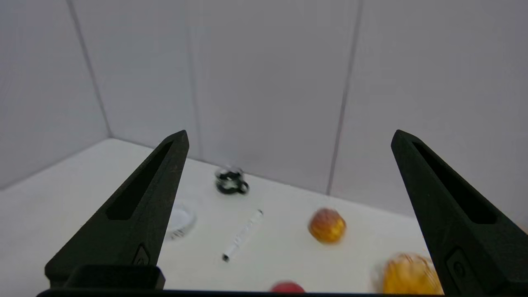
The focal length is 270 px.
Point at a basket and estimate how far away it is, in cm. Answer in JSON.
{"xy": [406, 274], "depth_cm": 46.0}
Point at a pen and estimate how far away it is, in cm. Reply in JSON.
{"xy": [242, 236], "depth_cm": 59.1}
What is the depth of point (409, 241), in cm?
59.0
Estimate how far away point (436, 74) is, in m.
0.497
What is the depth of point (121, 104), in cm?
87.8
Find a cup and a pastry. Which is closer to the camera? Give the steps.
Cup: pixel (231, 181), depth ~ 69.2 cm
Pastry: pixel (327, 226), depth ~ 56.5 cm
Compare the depths: 56.5 < 69.2
Closer to the camera: pastry
